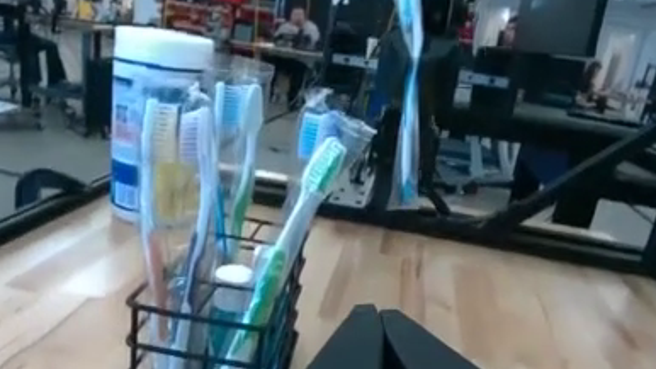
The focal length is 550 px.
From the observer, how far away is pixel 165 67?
58.1cm

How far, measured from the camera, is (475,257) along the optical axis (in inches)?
22.95

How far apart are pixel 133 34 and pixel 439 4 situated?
0.305 metres

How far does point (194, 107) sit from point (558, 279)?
1.401 ft

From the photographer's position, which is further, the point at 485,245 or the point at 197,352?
the point at 485,245

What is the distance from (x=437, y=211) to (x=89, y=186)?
417mm

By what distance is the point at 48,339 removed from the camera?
38.4 cm

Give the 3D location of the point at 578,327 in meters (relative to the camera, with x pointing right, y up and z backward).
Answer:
(0.219, -0.125, -0.469)

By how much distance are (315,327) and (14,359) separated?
214mm

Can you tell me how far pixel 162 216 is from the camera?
0.274 metres

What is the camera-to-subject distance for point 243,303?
28.3cm

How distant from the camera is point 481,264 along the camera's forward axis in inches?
22.45

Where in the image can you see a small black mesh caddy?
[208,351]

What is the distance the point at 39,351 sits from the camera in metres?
0.369

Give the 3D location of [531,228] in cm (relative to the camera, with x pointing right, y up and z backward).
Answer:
(24.7, -5.4, -66.7)

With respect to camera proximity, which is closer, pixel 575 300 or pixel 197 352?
pixel 197 352

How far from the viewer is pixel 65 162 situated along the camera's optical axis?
3209 mm

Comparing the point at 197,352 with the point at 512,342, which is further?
the point at 512,342
